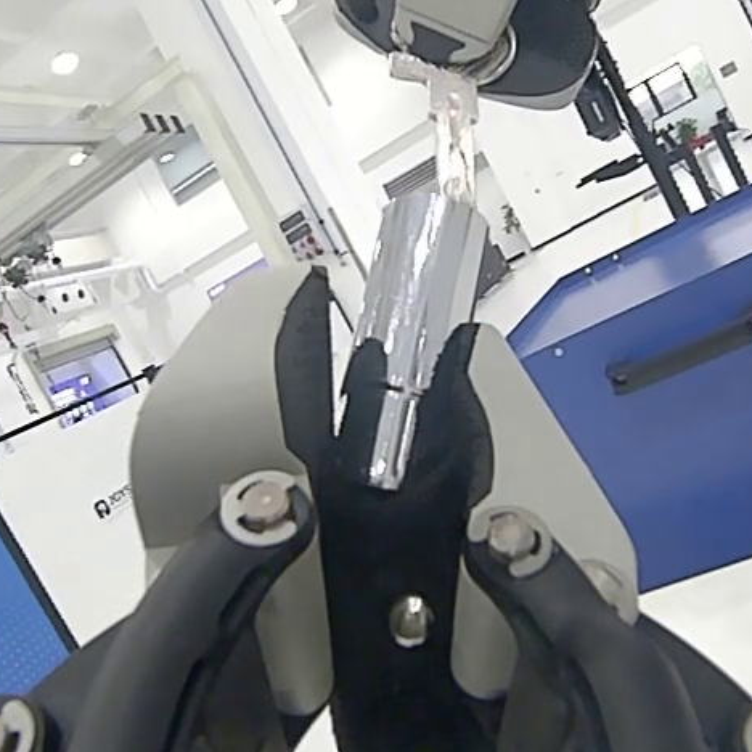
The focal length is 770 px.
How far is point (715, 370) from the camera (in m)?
0.638
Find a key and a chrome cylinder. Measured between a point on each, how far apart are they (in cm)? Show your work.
Key: at (452, 132), depth ≈ 15.0 cm
Chrome cylinder: at (410, 285), depth ≈ 12.6 cm
Offset in the image plane ≈ 3.3 cm
Depth offset = 15.0 - 12.6 = 2.4 cm
Straight-line distance = √(offset in the image plane² + depth offset²) = √(3.3² + 2.4²) = 4.1 cm
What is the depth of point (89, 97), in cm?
658.3
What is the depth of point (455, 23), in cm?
15.2
